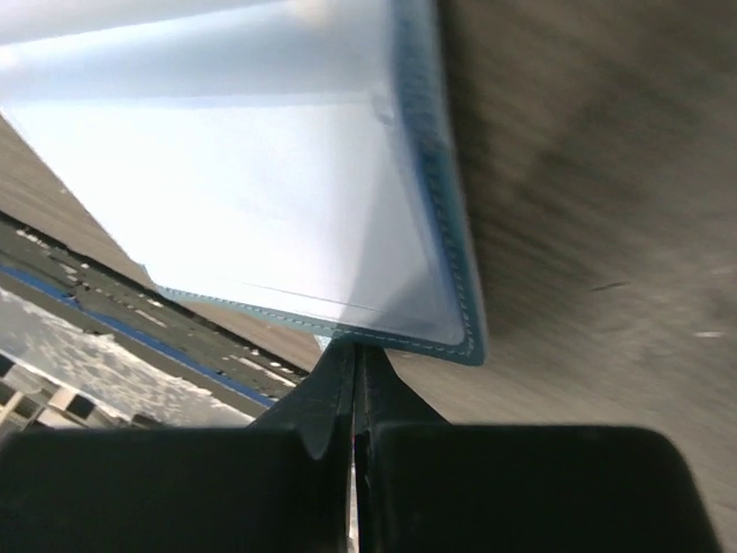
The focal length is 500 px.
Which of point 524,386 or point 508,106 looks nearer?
point 508,106

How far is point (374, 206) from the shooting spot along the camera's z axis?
8.6cm

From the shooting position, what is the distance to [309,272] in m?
0.114

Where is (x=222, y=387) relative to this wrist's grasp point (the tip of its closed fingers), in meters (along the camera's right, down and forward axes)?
(-0.072, 0.039, 0.111)

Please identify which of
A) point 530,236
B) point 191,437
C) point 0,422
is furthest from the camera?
point 0,422

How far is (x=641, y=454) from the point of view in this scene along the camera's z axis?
33 mm

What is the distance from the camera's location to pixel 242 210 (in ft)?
0.346

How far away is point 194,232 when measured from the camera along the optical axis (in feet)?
0.413

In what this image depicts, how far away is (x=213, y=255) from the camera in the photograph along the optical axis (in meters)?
0.132

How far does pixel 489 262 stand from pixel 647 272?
27 millimetres

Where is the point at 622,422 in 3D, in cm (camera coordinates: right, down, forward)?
(6.5, 3.8, 12.8)

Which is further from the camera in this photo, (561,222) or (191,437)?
(561,222)

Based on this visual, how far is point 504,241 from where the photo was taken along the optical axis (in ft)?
0.295

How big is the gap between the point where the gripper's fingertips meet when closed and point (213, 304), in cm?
5.8

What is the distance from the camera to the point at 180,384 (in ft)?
0.987

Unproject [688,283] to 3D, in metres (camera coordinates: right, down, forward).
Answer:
(0.052, 0.001, 0.081)

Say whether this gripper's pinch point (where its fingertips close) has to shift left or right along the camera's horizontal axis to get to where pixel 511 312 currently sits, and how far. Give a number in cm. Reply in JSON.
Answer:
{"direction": "right", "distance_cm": 3.5}

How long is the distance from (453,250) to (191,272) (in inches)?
3.70

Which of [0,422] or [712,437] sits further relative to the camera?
[0,422]

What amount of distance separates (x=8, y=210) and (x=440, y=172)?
18.2 centimetres

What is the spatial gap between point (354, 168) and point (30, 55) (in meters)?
0.072

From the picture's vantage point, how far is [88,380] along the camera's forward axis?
451 millimetres

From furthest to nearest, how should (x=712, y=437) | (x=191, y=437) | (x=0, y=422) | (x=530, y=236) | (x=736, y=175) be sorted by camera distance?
(x=0, y=422) > (x=712, y=437) > (x=530, y=236) > (x=736, y=175) > (x=191, y=437)

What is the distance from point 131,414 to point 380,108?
1.881 feet

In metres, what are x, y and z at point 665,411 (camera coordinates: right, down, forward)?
(0.069, 0.032, 0.116)

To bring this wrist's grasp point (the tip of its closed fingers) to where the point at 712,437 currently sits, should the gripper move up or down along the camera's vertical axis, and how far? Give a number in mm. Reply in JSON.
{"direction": "down", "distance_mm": 18}

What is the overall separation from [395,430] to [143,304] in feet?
0.655
